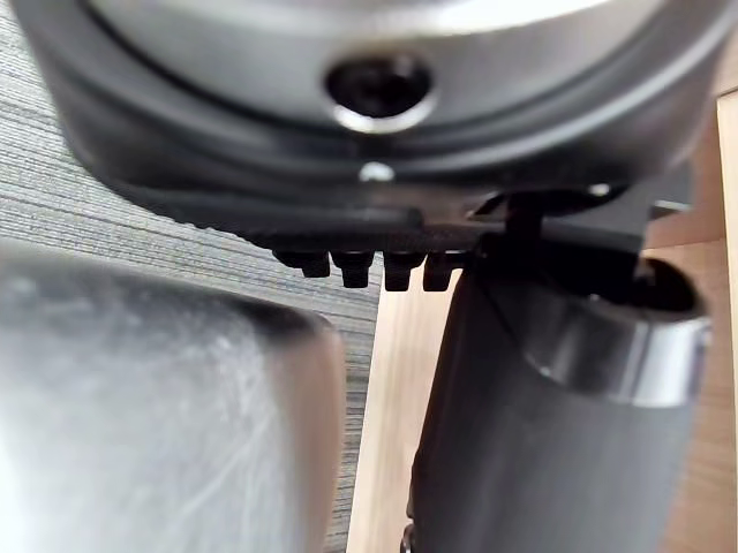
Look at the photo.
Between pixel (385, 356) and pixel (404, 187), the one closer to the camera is pixel (404, 187).
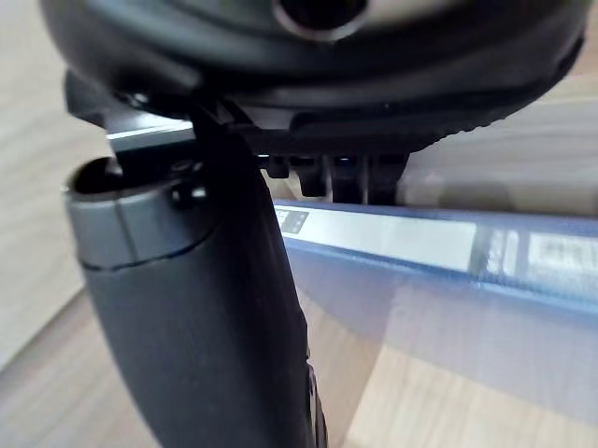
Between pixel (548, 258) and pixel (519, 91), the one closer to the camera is pixel (519, 91).
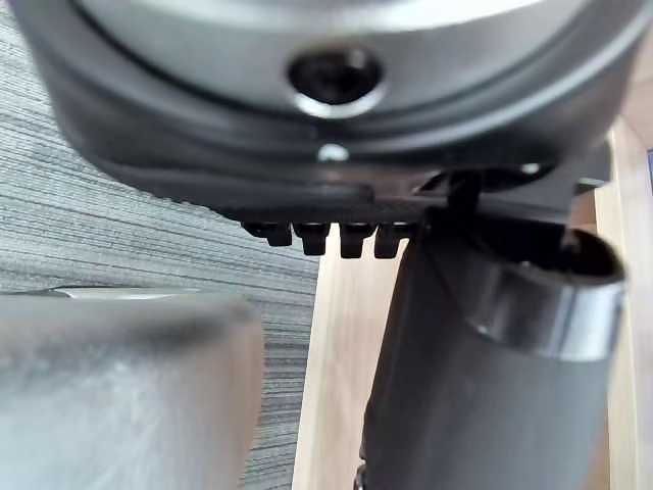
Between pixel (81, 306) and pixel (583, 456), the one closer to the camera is pixel (583, 456).
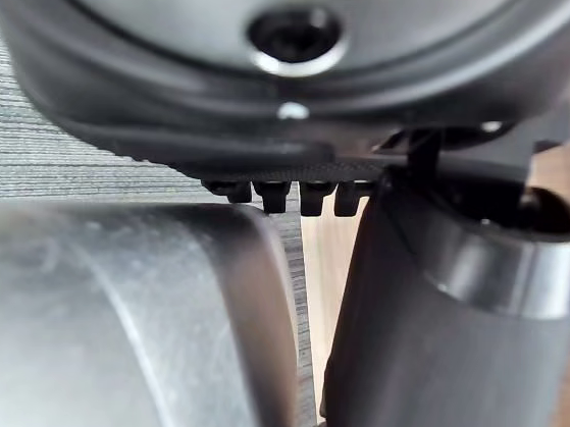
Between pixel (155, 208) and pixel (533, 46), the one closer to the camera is pixel (533, 46).
